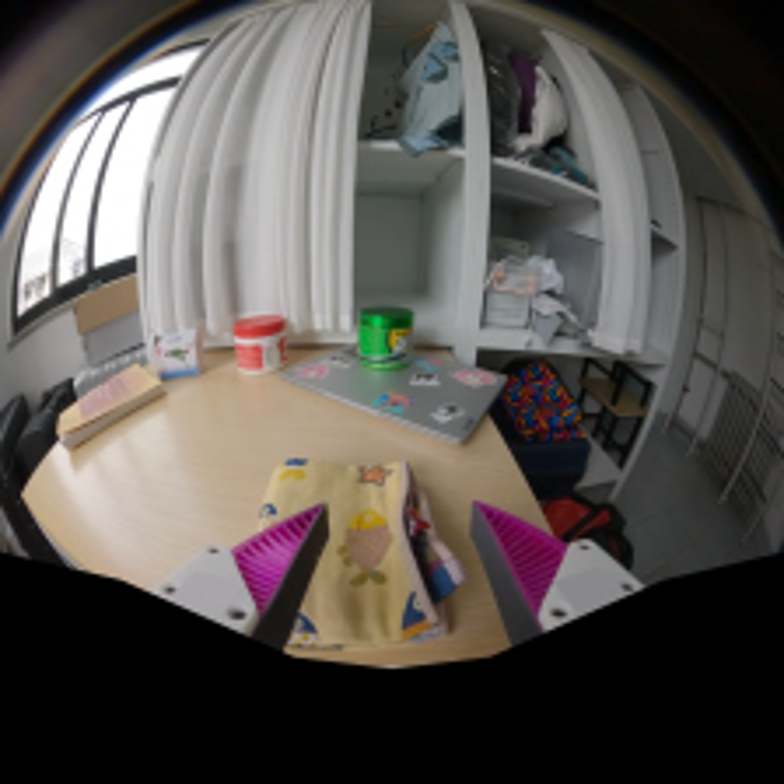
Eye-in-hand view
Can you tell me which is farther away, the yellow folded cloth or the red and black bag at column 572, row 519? red and black bag
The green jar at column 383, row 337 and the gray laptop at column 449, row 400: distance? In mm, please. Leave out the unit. 148
